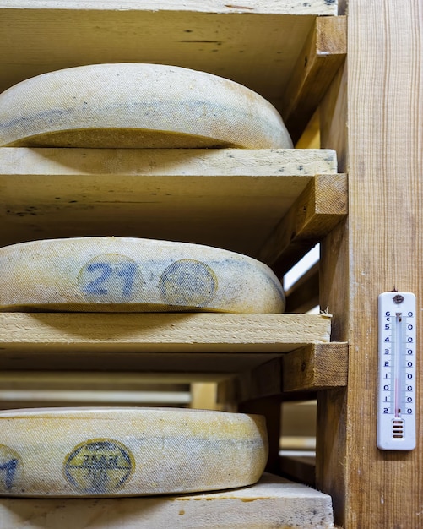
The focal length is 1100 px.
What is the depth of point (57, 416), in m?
1.358
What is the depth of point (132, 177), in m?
1.469
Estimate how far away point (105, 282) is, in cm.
138.6
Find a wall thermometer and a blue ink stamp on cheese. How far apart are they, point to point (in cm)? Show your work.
Wall thermometer: at (397, 371), depth ~ 140.7 cm
Blue ink stamp on cheese: at (99, 466), depth ~ 134.8 cm
Offset across the image ~ 39.1 cm
Depth offset = 140.7 - 134.8 = 5.9 cm
Distance = sqrt(offset across the image**2 + depth offset**2) = sqrt(39.1**2 + 5.9**2) = 39.5 cm
